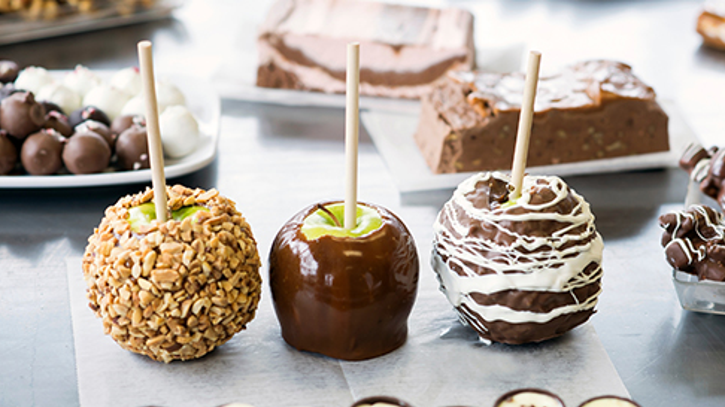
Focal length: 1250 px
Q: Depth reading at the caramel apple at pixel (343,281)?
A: 25.3 inches
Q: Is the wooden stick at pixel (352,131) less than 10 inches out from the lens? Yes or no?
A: No
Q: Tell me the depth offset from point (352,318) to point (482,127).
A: 9.4 inches
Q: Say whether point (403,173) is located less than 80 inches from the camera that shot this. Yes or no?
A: Yes
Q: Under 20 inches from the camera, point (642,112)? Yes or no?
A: No
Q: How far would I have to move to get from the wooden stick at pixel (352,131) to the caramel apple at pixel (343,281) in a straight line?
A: 3.0 inches
